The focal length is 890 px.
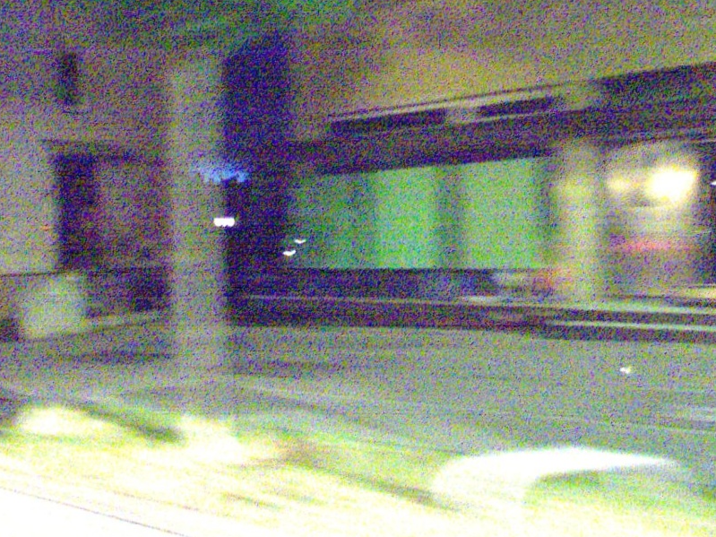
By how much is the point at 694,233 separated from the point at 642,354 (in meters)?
3.13

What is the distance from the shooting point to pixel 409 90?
1367 centimetres

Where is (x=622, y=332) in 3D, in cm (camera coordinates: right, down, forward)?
(315, 74, 1107)

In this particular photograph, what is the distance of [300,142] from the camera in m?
14.9

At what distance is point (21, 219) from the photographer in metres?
20.0

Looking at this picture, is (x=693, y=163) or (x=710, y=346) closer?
(x=710, y=346)

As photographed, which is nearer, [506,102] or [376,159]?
[506,102]

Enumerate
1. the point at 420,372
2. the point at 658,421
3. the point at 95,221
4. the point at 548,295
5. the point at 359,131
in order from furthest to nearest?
1. the point at 95,221
2. the point at 359,131
3. the point at 548,295
4. the point at 420,372
5. the point at 658,421

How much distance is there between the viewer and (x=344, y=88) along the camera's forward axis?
47.1ft

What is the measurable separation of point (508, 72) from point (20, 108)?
1233cm

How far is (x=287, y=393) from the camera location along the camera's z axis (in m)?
8.73

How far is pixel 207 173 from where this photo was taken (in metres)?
6.02

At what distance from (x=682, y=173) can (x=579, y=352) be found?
11.6 feet

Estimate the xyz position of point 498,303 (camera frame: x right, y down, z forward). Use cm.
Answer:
(193, 46, 1264)

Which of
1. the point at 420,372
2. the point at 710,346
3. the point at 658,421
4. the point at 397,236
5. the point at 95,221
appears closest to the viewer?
the point at 658,421

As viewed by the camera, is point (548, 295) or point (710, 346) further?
point (548, 295)

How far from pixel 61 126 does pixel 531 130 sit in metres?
13.1

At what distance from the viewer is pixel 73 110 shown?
70.1 ft

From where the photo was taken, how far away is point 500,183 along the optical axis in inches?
488

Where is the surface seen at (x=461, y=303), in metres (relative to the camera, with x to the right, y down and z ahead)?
(1.46, 0.48, 12.98)

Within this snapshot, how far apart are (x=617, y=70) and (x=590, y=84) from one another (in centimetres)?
48

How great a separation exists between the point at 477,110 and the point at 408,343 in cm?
383

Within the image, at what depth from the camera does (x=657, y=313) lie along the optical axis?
13.0 m
